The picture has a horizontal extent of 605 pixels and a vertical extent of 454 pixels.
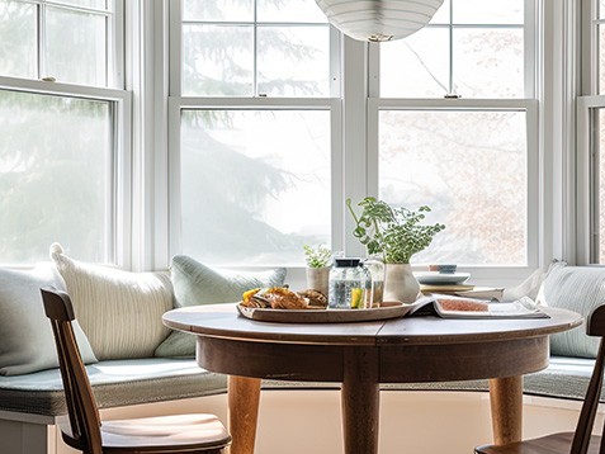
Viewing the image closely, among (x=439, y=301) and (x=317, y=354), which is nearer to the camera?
(x=317, y=354)

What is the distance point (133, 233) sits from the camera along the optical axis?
4.48 m

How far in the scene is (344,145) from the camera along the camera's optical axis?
448cm

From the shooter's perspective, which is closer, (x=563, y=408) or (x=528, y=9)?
(x=563, y=408)

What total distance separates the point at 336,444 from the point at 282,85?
5.28 feet

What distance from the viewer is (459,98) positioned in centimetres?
449

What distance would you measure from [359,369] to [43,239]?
2063mm

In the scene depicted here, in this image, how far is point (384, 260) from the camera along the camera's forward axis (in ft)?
10.7

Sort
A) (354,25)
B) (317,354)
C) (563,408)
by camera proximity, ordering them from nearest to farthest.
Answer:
(317,354) < (354,25) < (563,408)

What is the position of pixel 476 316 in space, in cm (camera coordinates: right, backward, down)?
(50, -290, 26)

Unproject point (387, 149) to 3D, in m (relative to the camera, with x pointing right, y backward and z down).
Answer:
(0.38, -4.52, -0.35)

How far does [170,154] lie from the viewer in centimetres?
451

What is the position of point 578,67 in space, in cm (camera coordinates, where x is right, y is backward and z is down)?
(123, -441, -71)

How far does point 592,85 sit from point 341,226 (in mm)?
1277

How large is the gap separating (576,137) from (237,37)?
158 centimetres

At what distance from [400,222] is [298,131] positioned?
615mm

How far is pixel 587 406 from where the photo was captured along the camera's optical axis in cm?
243

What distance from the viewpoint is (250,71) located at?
4.53 meters

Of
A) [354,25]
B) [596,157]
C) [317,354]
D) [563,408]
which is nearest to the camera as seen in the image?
[317,354]

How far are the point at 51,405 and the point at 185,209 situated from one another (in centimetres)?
141

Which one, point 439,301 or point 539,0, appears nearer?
point 439,301

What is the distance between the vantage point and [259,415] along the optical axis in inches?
157

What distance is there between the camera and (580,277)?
4150 mm
